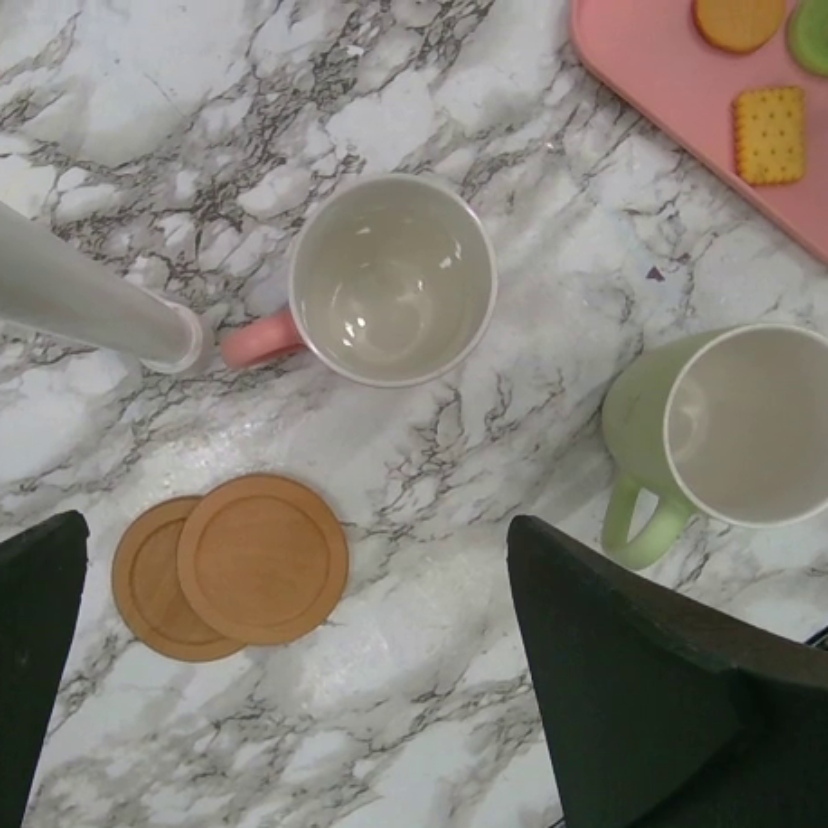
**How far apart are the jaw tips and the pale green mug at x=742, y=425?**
roughly 0.286 metres

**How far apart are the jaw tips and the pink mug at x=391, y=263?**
roughly 0.236 metres

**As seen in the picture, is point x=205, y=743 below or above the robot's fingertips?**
below

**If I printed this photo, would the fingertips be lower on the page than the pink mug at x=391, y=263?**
yes

